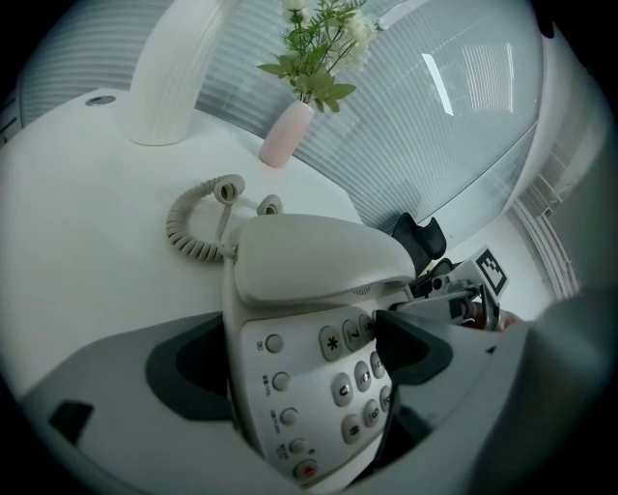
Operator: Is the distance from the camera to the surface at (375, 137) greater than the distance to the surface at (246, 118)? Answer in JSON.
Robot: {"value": true}
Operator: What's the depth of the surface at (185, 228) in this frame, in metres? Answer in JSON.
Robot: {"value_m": 0.108}
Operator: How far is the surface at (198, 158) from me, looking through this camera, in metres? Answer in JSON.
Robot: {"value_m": 0.151}
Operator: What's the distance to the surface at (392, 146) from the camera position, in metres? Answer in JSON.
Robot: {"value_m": 0.419}
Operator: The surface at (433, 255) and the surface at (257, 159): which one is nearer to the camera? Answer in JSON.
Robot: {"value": "surface at (257, 159)"}
